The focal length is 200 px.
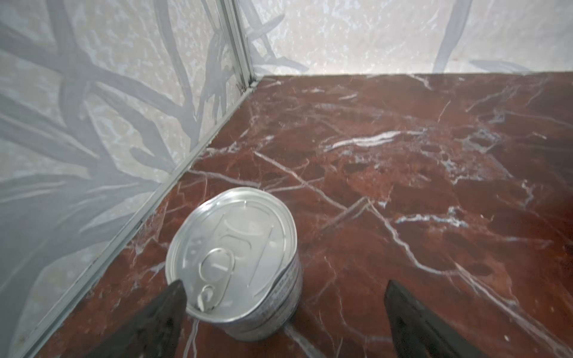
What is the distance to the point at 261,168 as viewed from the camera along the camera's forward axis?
248 mm

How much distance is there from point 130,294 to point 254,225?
5.32 inches

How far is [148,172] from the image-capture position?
30.4 cm

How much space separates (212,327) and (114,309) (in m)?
0.088

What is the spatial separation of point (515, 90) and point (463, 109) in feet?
0.288

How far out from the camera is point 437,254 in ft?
0.512

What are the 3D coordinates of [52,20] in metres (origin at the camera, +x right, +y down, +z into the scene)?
(-0.228, -0.144, 0.196)

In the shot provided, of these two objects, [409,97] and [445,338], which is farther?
[409,97]

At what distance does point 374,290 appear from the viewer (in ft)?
0.479

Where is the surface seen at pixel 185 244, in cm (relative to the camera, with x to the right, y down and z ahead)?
(-6.0, 3.7, 12.0)

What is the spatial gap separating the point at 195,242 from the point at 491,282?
20.2 cm

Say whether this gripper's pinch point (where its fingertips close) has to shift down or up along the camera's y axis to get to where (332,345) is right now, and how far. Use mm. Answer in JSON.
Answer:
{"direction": "down", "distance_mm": 50}

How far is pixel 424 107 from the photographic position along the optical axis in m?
0.282

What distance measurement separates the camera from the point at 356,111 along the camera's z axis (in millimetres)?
300

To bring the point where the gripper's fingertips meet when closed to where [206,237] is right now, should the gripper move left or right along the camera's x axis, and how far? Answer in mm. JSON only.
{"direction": "left", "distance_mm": 47}

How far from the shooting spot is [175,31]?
31.5cm

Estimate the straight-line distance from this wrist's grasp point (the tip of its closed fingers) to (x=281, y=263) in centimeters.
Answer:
1.5

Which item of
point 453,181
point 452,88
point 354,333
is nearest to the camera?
point 354,333

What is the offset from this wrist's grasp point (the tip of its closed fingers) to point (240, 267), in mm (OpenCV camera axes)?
(-24, -5, 16)

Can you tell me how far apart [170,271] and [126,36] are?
0.296 m

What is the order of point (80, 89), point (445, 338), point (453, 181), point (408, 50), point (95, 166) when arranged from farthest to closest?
1. point (408, 50)
2. point (95, 166)
3. point (80, 89)
4. point (453, 181)
5. point (445, 338)

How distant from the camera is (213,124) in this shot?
0.421 m

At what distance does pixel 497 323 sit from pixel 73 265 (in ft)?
1.295

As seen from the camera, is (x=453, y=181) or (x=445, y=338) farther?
(x=453, y=181)

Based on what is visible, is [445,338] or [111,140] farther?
[111,140]

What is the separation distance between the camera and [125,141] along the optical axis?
270 millimetres

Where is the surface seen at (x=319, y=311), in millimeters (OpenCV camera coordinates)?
(24, 88, 142)
